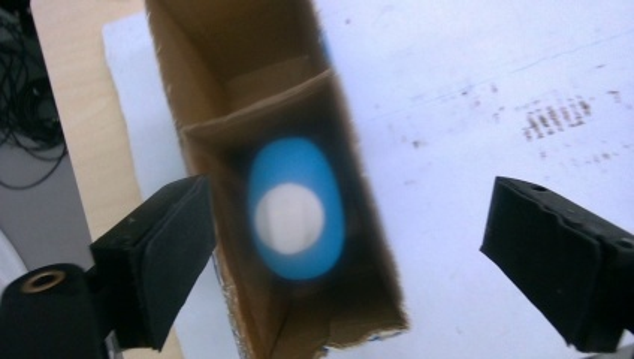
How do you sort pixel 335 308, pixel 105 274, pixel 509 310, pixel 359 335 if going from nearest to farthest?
1. pixel 105 274
2. pixel 359 335
3. pixel 335 308
4. pixel 509 310

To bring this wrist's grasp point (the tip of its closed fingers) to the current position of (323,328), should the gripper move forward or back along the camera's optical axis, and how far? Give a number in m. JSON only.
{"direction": "forward", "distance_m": 0.129}

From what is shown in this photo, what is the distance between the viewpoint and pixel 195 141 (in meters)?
0.20

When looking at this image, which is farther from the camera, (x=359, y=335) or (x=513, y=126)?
(x=513, y=126)

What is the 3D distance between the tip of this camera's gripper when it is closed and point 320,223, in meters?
0.08

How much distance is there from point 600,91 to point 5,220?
1585 mm

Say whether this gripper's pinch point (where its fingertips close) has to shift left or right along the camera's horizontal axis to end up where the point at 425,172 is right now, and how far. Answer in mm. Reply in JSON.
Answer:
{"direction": "right", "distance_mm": 105}

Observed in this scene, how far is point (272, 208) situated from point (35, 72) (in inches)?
48.78

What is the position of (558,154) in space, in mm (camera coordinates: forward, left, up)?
(337, -252, 26)

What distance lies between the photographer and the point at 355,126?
0.35 metres

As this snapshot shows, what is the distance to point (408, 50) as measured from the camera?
1.160ft

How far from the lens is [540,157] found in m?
0.34

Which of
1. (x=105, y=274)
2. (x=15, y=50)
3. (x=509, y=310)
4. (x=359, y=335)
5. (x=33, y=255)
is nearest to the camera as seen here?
(x=105, y=274)

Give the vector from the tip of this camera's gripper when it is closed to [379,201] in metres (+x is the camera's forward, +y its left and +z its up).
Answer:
(0.231, -0.056, -0.015)

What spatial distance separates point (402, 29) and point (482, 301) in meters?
0.30

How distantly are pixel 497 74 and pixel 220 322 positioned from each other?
1.307 feet

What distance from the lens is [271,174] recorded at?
0.20 m

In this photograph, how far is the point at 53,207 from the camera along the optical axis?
1.10 metres

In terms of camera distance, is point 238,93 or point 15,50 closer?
point 238,93

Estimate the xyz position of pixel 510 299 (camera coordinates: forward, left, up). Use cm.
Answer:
(33.1, -19.8, -12.3)

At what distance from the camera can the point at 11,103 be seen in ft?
3.40

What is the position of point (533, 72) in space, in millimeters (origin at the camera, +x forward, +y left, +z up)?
(344, -231, 115)

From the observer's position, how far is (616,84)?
33.9cm

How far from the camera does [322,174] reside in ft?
0.66

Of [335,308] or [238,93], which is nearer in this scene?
[335,308]

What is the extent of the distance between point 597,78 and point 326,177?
13.27 inches

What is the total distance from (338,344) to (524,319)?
23.1 cm
